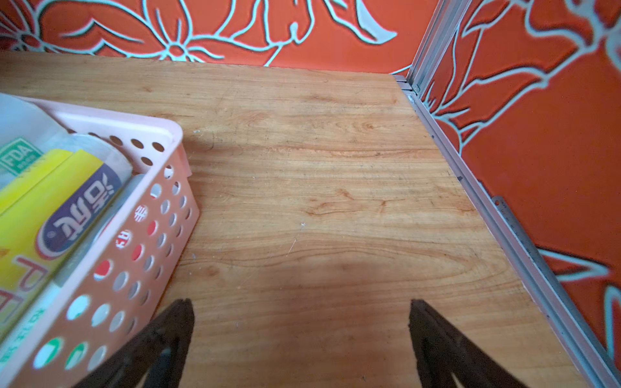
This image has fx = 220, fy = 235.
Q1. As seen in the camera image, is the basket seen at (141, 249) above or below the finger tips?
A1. The basket seen at (141, 249) appears above the finger tips in the camera image.

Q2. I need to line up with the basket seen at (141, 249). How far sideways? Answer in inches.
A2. Just about 3.8 inches left.

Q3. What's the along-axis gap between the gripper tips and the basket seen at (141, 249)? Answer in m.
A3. Around 0.035 metres to go.

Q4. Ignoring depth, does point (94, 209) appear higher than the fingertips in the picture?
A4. Yes.

